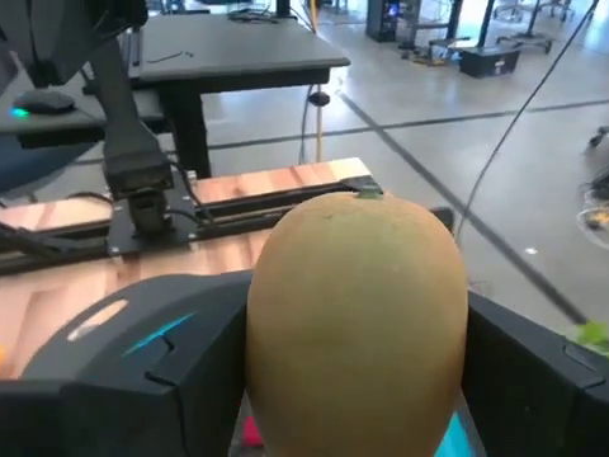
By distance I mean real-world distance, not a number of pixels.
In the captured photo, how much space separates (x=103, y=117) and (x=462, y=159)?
7.654 ft

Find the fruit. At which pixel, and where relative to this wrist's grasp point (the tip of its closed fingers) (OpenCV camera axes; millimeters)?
(357, 333), offset (-4, 1, -32)

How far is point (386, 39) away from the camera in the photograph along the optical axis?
16.540ft

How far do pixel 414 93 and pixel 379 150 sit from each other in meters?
1.195

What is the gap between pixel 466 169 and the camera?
255.3cm

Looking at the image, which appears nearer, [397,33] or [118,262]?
[118,262]

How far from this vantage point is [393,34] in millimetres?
4979

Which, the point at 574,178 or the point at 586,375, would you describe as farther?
the point at 574,178

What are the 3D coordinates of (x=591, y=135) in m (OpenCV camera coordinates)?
(2.132, -0.692, 2.944)

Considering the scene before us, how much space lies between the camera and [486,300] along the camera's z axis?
0.092 m

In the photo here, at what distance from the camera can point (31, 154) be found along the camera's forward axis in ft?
4.929

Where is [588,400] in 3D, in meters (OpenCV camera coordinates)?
(0.040, 0.024, 0.055)

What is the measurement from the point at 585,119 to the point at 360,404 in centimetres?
392.8

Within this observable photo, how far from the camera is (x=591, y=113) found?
3272mm

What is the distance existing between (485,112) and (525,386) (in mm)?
3680

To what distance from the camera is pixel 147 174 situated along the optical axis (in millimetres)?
549

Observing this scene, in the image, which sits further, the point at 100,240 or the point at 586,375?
the point at 100,240

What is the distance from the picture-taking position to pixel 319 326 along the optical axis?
7.8 cm
